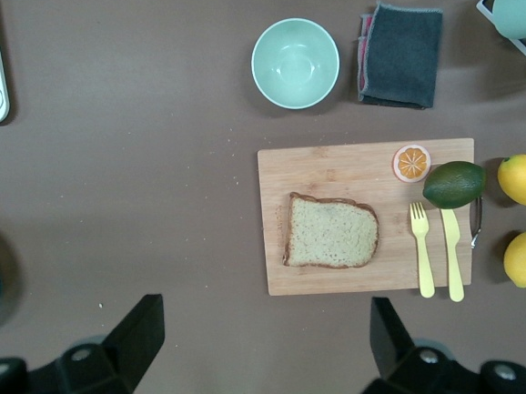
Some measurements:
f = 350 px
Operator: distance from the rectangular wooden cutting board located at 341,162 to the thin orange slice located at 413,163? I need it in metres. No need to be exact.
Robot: Approximately 0.11 metres.
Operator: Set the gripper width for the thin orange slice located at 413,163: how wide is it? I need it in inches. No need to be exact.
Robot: I'd say 2 inches.
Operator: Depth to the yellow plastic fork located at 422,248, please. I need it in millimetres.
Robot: About 555 millimetres from the camera.
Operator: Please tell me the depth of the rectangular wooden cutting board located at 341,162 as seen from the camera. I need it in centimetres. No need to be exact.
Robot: The rectangular wooden cutting board located at 341,162 sits about 54 centimetres away.
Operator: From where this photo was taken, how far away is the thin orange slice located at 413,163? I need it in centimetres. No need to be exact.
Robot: Close to 53 centimetres.
